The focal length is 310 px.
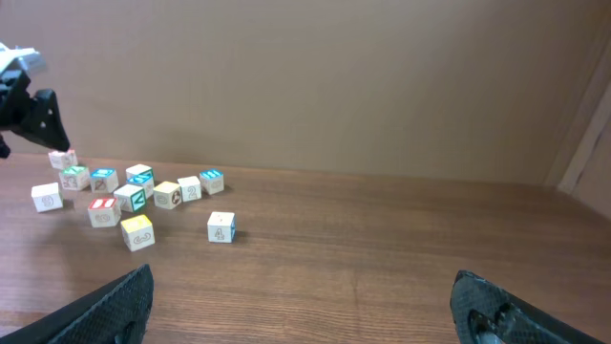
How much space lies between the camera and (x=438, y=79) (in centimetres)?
56.7

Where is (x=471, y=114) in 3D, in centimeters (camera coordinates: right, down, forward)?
(32.4, -10.9, 59.2)

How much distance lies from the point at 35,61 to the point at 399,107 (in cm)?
55.8

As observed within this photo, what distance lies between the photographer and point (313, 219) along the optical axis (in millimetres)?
477

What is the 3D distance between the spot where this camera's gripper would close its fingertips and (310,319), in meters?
0.244

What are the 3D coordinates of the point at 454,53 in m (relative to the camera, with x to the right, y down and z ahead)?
(0.271, -0.208, 0.548)

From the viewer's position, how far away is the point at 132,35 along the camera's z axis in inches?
21.24

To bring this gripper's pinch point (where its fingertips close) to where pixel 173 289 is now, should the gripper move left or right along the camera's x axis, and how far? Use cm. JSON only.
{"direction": "left", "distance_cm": 13.9}

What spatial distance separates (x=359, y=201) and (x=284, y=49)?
297 mm

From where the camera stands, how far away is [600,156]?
0.580 meters

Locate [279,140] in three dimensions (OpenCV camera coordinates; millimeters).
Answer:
(-46, -60, 618)

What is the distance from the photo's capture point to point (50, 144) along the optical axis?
365mm

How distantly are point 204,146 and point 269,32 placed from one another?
0.255 m

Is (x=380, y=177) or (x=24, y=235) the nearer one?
(x=24, y=235)

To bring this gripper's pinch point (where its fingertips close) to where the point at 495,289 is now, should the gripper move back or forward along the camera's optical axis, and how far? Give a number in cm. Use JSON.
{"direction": "back", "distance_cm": 1.7}

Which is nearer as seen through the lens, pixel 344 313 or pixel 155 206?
pixel 344 313

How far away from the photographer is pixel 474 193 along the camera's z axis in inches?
23.44

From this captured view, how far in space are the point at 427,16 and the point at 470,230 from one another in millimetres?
361

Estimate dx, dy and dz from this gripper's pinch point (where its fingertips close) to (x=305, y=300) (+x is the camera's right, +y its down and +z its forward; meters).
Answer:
(0.004, 0.104, 0.236)

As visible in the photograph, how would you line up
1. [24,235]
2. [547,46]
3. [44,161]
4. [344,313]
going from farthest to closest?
[44,161], [547,46], [24,235], [344,313]

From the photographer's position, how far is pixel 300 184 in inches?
22.84

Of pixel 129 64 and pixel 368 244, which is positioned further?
pixel 129 64

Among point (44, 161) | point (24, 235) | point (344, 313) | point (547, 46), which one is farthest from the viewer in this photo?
point (44, 161)

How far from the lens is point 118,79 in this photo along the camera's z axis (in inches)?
22.54

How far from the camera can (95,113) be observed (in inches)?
23.60

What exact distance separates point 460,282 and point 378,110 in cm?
53.2

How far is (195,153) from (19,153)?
360 millimetres
